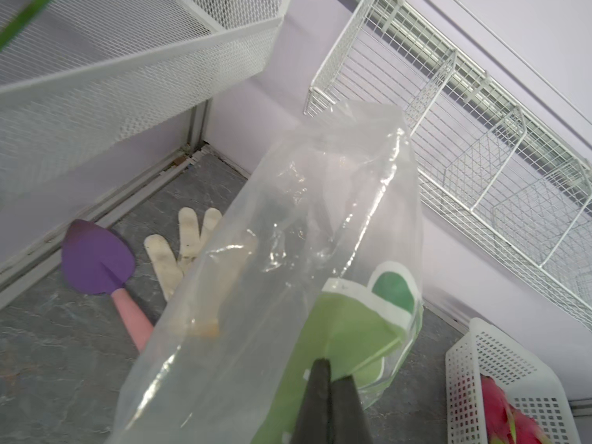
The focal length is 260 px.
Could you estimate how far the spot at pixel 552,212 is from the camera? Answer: 0.412 m
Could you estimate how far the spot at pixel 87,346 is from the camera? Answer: 0.349 m
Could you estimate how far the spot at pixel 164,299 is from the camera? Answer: 0.407 m
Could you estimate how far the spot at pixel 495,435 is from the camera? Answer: 0.392 m
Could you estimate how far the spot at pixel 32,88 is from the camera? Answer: 0.116 m
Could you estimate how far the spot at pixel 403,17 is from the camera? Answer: 0.342 m
